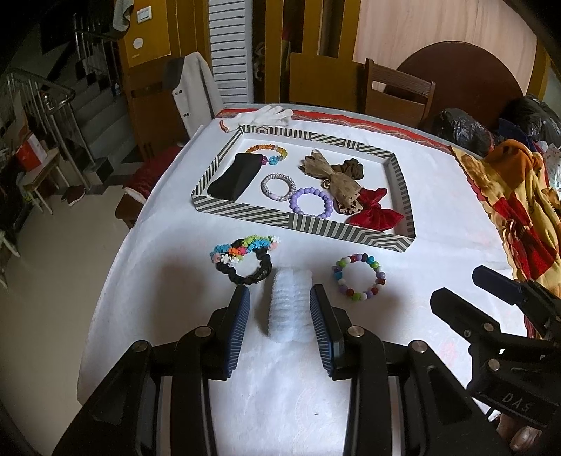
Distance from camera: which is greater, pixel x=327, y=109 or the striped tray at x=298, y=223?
Pixel x=327, y=109
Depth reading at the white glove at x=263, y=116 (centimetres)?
About 50.2 centimeters
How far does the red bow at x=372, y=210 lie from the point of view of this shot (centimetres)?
About 30.7 centimeters
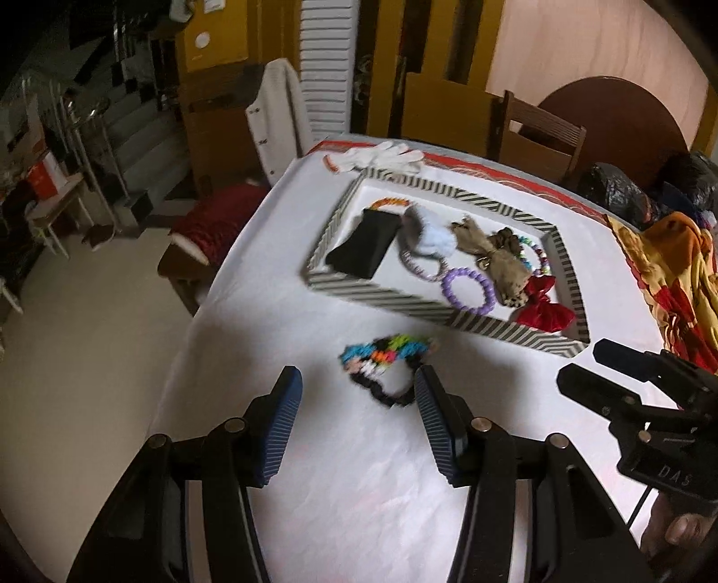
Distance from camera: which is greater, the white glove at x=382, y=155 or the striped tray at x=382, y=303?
The white glove
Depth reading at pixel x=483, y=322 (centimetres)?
About 25.3 centimeters
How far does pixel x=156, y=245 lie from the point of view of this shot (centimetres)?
About 134.8 centimeters
